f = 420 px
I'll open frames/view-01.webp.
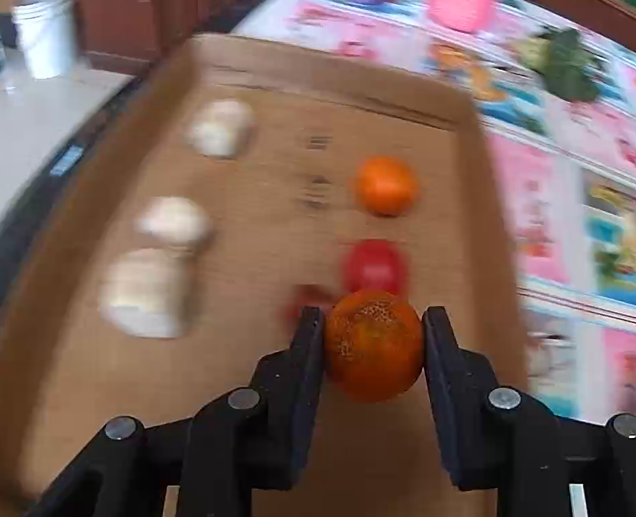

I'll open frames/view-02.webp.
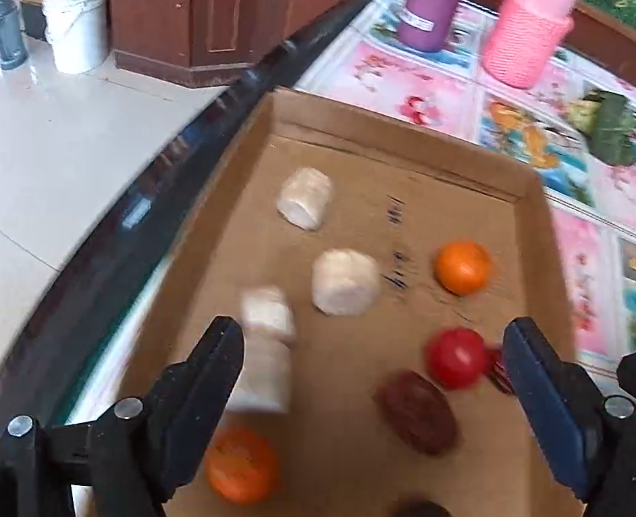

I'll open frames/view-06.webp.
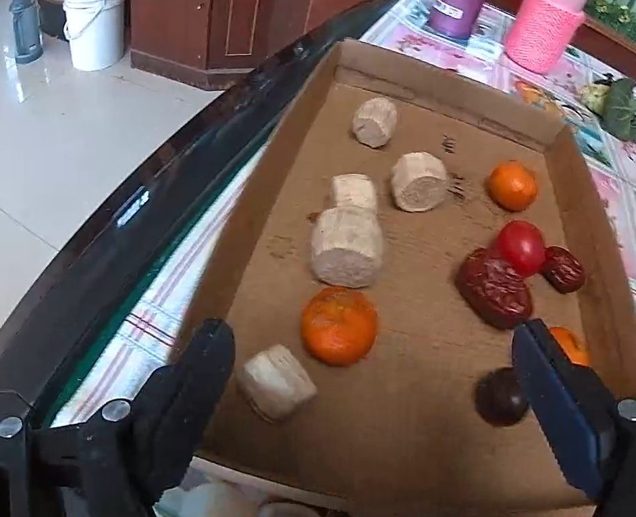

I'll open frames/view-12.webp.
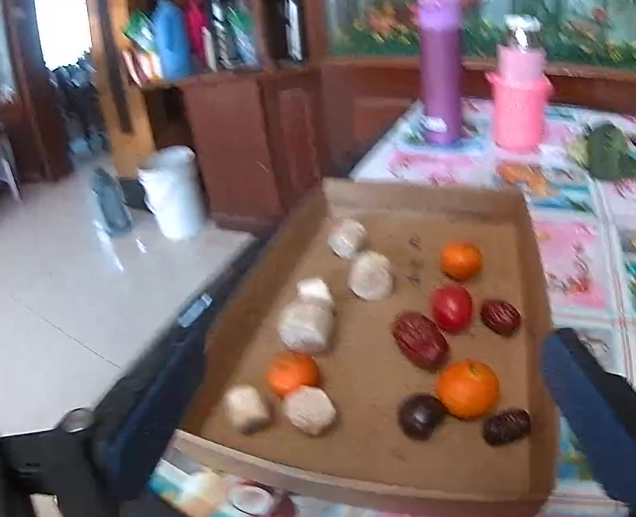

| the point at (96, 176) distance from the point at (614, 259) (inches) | 89 |
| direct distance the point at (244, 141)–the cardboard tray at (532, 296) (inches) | 60 |
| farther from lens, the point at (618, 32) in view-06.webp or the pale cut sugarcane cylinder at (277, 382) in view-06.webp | point at (618, 32) in view-06.webp |
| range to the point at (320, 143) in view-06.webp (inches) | 10 |
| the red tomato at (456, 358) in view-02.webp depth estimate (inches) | 7 |
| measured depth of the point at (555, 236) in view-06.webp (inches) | 10 |
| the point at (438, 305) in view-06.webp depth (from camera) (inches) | 8 |
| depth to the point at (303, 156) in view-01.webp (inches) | 10 |
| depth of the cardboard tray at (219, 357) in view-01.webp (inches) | 7 |
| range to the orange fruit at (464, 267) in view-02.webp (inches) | 9 |
